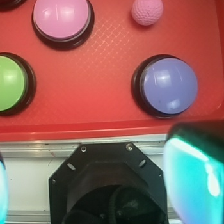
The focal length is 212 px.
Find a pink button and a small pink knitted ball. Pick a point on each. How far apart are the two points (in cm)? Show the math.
Pink button: at (61, 13), depth ≈ 28.5 cm
Small pink knitted ball: at (147, 10), depth ≈ 29.8 cm
Gap across the image ≈ 12.1 cm
Depth gap = 29.8 - 28.5 = 1.3 cm
Distance = √(gap across the image² + depth gap²) = √(12.1² + 1.3²) = 12.2 cm
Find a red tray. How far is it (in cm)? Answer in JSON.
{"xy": [98, 110], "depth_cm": 31.0}
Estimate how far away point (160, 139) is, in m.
0.31
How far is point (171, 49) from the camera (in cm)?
31.8
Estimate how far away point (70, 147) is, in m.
0.31
